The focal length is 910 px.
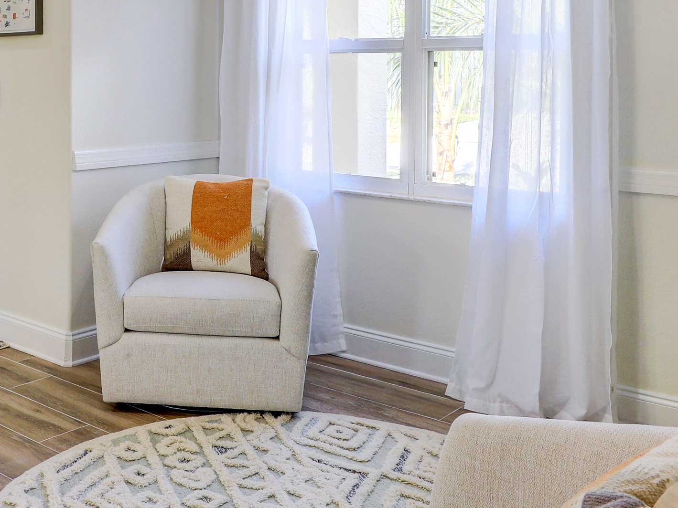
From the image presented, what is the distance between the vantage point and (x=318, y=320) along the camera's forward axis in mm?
4047

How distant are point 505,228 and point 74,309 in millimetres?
1730

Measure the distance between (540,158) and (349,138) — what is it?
940 mm

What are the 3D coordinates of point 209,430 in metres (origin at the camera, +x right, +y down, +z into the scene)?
(-0.45, 0.59, 3.18)

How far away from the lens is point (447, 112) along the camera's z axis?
3.80 metres

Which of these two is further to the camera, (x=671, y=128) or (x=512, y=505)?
(x=671, y=128)

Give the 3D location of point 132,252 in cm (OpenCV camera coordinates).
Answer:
(-79, 0, 346)

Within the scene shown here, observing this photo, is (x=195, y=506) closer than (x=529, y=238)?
Yes

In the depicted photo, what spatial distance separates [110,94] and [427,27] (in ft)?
4.43

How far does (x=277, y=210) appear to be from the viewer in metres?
3.54

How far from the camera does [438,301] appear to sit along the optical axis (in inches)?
154

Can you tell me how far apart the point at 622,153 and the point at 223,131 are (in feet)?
5.39

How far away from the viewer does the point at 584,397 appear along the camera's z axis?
135 inches

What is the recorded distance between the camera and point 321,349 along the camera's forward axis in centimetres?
406

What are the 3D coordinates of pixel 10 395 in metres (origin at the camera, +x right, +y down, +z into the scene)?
(-1.24, 0.54, 3.38)

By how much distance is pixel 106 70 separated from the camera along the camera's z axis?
3.73 m

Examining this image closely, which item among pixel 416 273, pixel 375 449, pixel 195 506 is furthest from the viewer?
pixel 416 273

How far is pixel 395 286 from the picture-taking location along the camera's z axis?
158 inches

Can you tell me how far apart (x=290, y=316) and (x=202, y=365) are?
356mm

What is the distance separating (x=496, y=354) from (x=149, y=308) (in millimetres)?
1263

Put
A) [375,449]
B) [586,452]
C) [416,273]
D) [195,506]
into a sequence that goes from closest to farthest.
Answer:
[586,452] → [195,506] → [375,449] → [416,273]

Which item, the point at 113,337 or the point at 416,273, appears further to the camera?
the point at 416,273

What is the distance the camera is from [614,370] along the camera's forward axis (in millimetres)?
3469
